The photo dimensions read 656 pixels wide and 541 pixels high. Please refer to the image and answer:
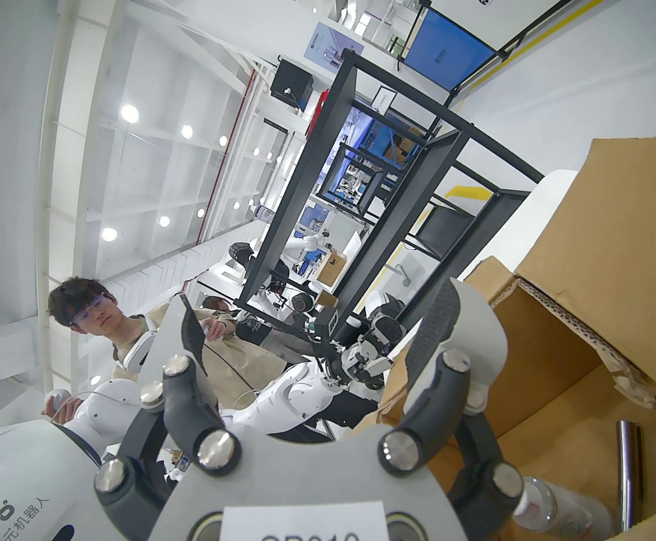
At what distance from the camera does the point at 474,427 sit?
0.248 ft

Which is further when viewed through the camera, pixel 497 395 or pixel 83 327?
pixel 83 327

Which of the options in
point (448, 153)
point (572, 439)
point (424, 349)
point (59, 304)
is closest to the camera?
point (424, 349)

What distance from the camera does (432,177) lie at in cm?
62.5

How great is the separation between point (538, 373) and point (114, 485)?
14.02 inches

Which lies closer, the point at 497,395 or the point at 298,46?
the point at 497,395

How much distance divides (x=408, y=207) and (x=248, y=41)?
3642mm

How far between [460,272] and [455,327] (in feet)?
3.14

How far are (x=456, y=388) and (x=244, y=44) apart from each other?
13.677ft

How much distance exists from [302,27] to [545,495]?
3.92 metres

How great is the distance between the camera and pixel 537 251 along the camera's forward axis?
195mm

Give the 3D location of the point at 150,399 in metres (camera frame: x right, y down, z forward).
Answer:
(-0.052, 0.039, 0.075)

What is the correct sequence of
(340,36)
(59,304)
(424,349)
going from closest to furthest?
(424,349) → (59,304) → (340,36)

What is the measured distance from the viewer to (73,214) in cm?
334.1

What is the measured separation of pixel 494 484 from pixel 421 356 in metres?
0.04

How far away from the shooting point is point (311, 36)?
2691 millimetres

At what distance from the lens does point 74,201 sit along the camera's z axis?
3.29 metres

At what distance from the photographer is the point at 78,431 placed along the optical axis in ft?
1.36

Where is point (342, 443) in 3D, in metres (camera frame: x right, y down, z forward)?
(0.006, 0.042, 0.060)

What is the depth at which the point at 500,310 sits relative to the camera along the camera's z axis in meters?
0.23

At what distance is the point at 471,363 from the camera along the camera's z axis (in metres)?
0.08

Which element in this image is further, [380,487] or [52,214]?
[52,214]

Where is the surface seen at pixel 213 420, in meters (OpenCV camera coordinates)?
(-0.029, 0.041, 0.068)
